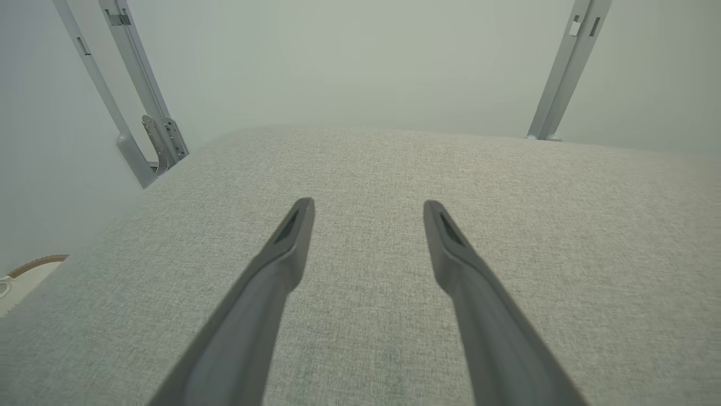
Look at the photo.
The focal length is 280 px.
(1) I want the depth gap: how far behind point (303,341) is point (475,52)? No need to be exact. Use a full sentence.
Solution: Compared with point (303,341), point (475,52) is farther from the lens by 16 in.
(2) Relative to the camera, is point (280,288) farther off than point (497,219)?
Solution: No
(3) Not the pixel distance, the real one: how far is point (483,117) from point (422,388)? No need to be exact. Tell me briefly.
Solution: Straight-line distance, point (483,117) to point (422,388): 24 in.
